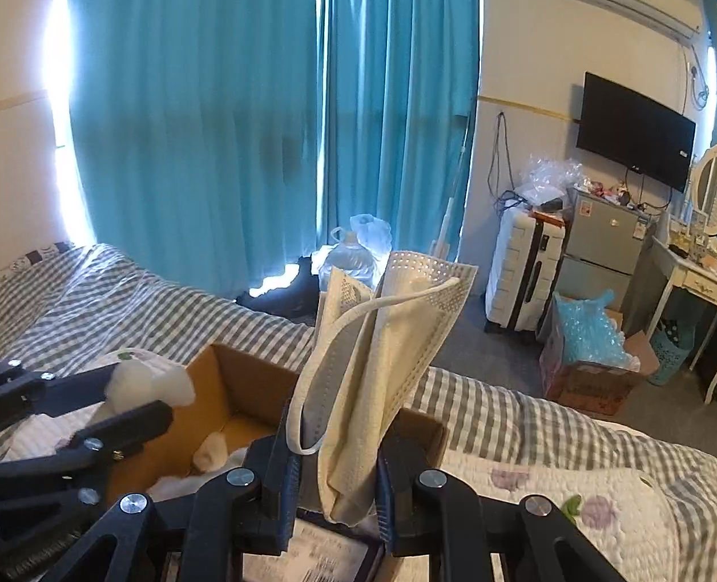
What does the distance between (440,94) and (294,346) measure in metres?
1.829

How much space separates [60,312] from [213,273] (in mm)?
1023

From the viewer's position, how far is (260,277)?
181.9 centimetres

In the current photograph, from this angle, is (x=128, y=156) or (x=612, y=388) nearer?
(x=128, y=156)

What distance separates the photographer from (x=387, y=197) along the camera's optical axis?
2.102m

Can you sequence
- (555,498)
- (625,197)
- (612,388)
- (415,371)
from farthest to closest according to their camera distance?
(625,197)
(612,388)
(555,498)
(415,371)

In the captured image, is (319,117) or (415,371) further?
(319,117)

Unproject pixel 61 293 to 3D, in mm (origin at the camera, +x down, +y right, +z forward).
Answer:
(-10, -631, 556)

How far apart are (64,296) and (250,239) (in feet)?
3.889

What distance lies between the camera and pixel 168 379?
0.149 m

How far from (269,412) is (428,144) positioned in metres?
1.907

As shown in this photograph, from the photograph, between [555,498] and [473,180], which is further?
[473,180]

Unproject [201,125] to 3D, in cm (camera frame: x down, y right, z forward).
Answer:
(-66.3, -59.8, 117.5)

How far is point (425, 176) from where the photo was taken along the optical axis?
6.495ft

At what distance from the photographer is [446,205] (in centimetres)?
201.5

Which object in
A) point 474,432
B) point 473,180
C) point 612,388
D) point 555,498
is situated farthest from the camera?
point 473,180

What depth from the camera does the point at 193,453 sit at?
293 mm

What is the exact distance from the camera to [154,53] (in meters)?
0.845

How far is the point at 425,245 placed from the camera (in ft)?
7.041

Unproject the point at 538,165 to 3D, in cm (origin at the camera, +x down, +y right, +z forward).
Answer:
(-64.1, 90.4, 152.8)

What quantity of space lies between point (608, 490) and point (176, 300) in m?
0.666

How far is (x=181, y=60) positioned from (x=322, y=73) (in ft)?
3.403

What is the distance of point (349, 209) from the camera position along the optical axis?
7.251ft
